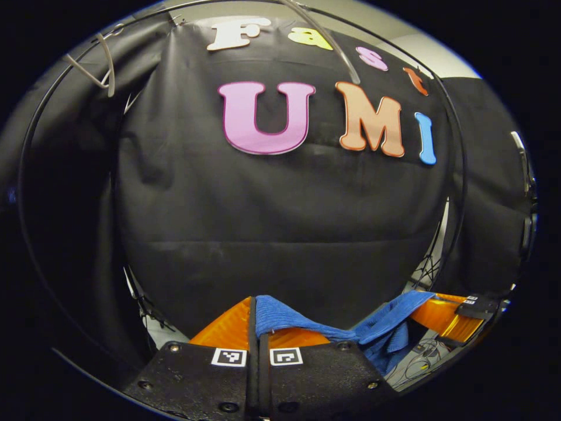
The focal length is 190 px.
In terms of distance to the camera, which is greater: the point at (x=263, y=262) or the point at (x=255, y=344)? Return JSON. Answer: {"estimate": "point at (x=263, y=262)"}
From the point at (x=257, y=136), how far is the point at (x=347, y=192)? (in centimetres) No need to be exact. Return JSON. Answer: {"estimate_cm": 34}
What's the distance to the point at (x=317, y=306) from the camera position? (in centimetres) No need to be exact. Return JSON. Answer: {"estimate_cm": 66}
